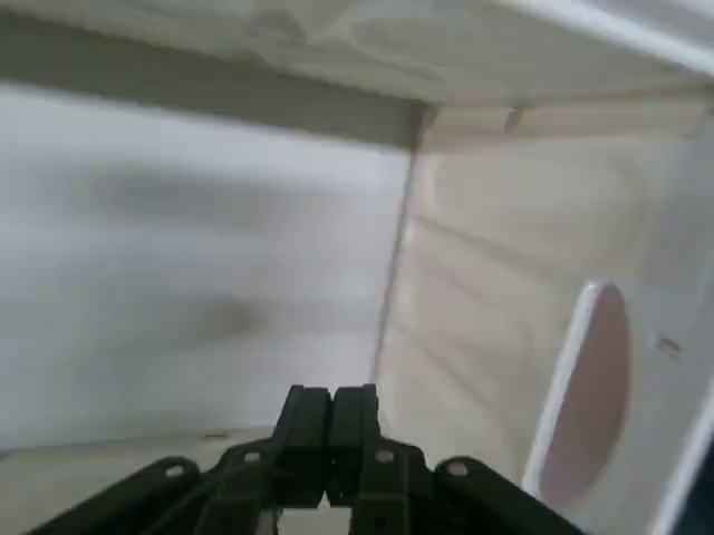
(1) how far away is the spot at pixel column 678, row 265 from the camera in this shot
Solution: 14.8 cm
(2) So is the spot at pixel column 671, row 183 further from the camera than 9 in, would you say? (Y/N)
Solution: N
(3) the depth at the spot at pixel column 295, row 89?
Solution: 24.6 cm
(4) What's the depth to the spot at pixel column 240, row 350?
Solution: 27.8 cm
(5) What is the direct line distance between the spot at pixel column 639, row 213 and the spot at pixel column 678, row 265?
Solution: 2.4 cm
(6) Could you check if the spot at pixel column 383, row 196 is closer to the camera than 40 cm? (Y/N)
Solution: Y
